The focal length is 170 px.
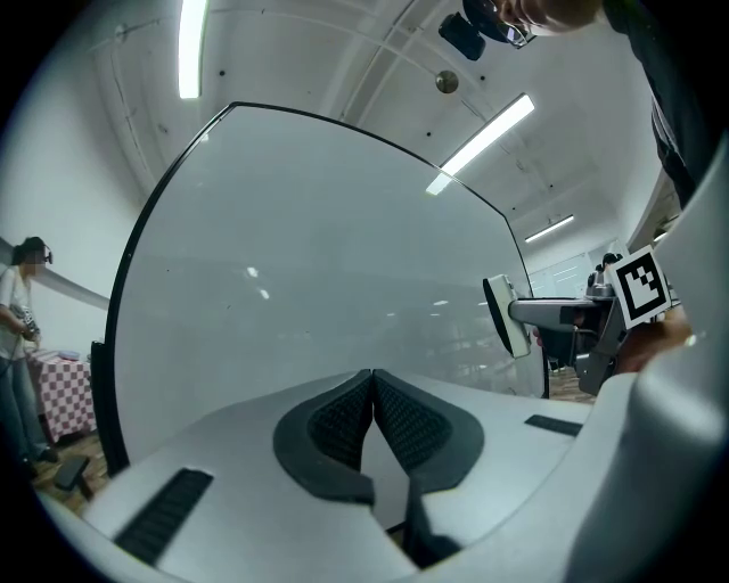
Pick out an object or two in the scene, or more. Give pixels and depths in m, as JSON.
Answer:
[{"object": "eraser", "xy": [501, 314], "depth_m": 0.183}]

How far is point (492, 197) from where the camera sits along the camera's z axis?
94.51 inches

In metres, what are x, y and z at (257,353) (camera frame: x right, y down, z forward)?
(-0.125, 0.074, 0.171)

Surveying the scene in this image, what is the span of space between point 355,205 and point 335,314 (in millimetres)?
204

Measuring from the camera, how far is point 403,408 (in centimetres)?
7.4

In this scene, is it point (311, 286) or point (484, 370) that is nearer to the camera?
point (311, 286)

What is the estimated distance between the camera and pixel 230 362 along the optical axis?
0.155 meters

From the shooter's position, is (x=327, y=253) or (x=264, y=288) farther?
(x=327, y=253)

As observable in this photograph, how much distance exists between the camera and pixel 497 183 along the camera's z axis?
2.161 meters

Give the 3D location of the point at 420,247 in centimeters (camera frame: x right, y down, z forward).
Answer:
(11.0, -8.4, 33.7)

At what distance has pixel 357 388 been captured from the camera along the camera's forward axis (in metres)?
0.089

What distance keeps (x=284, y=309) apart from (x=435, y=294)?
261 mm

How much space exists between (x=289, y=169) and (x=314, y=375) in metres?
0.343

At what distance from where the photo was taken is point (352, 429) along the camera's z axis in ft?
0.262

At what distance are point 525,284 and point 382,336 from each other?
30.64 inches

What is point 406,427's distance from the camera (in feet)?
0.232

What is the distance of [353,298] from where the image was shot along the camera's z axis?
0.794 ft
